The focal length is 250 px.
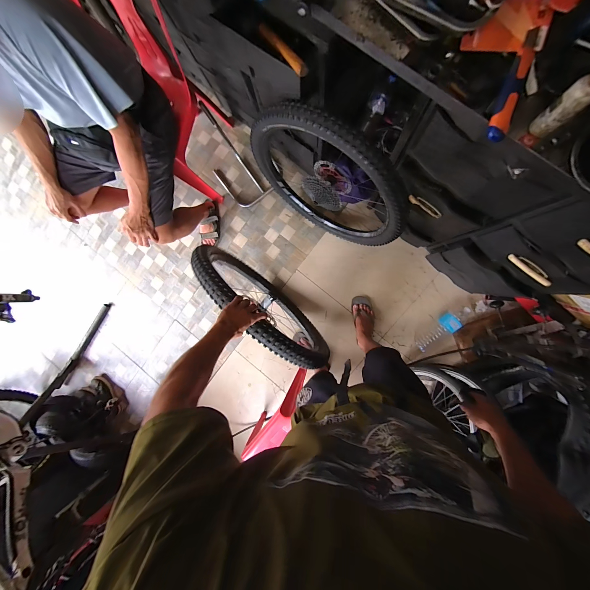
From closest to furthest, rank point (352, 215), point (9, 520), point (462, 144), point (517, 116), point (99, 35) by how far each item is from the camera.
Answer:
point (517, 116) → point (462, 144) → point (99, 35) → point (9, 520) → point (352, 215)

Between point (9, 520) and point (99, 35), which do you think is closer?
point (99, 35)

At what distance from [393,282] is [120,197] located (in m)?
1.497

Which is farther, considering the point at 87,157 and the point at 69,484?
the point at 69,484

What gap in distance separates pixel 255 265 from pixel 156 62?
0.929 meters

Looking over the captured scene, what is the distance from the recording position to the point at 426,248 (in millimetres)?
1288

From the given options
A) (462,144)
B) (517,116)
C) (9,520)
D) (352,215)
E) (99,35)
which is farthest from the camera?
(352,215)

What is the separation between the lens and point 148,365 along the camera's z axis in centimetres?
153.7

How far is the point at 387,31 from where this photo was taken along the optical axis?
495 mm

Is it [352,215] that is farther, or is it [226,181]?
[226,181]

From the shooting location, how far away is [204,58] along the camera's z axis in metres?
1.033

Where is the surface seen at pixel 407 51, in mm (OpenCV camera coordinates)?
(223, -483, 491)

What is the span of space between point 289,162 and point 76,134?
0.907 meters

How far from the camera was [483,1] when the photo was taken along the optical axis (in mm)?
375

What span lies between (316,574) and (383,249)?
1282 mm

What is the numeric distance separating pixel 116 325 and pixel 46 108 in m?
1.176

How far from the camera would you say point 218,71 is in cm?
105.8

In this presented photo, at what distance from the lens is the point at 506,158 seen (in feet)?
1.655

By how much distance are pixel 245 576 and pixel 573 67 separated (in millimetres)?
850

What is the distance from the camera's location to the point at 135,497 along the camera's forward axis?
0.239 metres

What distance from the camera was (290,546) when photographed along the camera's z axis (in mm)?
190

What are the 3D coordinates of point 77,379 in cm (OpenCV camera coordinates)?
(-140.9, 54.7, 160.1)

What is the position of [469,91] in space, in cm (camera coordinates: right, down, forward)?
(32.7, -38.0, 46.3)
